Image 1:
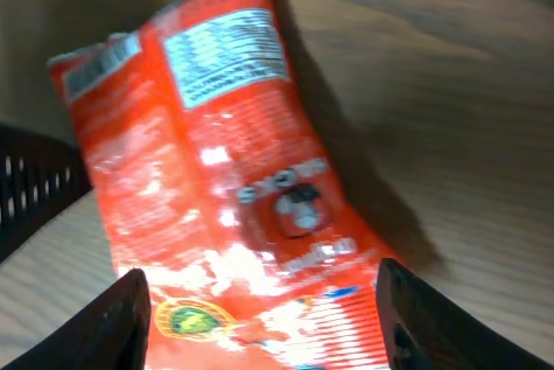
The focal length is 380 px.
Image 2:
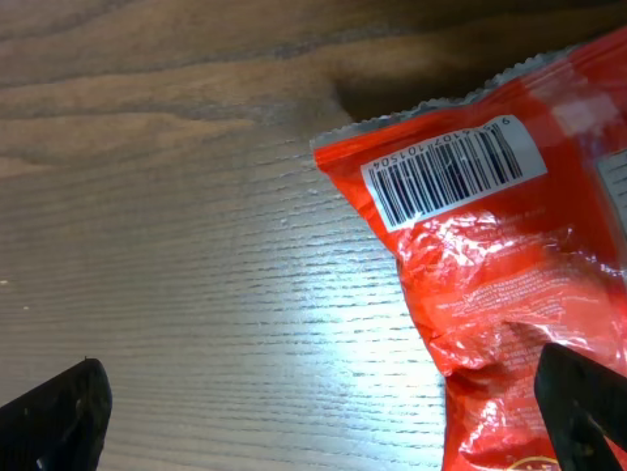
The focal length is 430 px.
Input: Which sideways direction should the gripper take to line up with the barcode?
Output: right
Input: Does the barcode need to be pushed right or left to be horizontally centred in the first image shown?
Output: right
